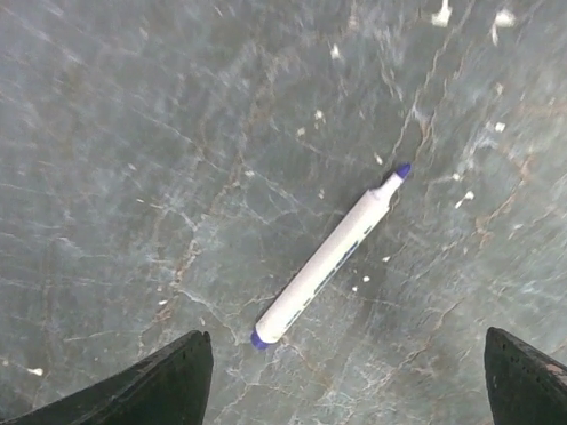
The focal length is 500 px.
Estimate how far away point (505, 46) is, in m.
0.202
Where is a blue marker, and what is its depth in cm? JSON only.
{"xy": [370, 208], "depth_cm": 22.1}
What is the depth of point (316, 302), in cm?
24.2
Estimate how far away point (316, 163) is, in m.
0.221
